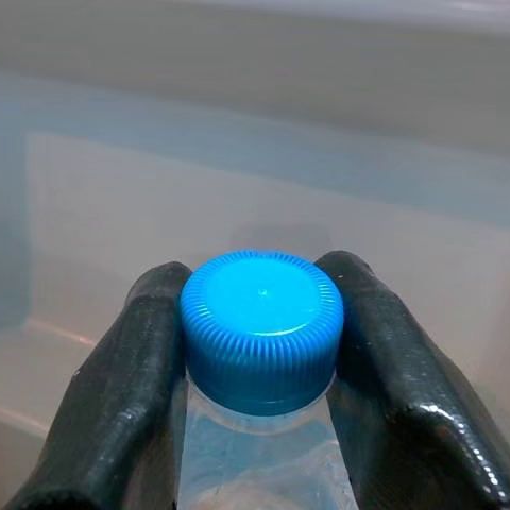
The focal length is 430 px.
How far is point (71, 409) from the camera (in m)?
0.062
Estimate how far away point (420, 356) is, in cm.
6.1
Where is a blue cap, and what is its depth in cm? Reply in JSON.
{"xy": [262, 313], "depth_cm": 7.2}
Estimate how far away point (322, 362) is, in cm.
7.0
